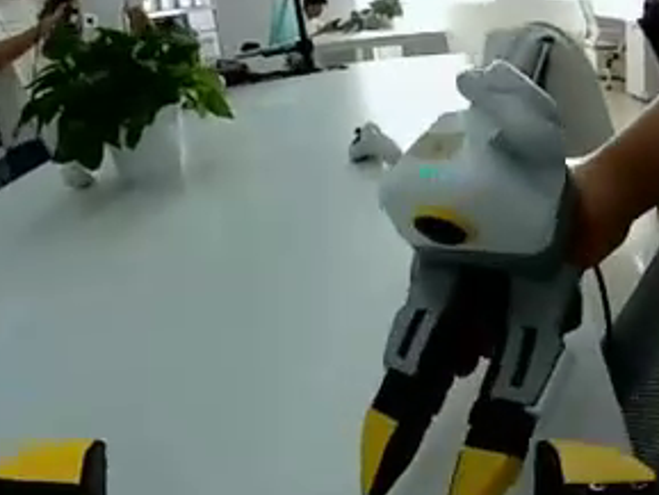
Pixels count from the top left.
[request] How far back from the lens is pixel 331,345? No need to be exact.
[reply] about 363 millimeters
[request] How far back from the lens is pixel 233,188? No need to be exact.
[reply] about 718 millimeters
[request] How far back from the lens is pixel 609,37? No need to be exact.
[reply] about 4278 millimeters
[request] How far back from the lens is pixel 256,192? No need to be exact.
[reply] about 679 millimeters
